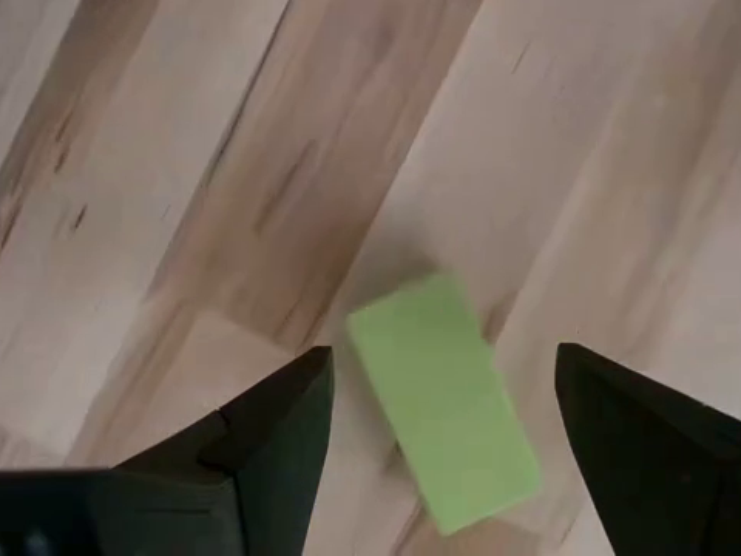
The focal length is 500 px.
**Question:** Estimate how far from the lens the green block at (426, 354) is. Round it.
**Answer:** Maybe 5 inches.

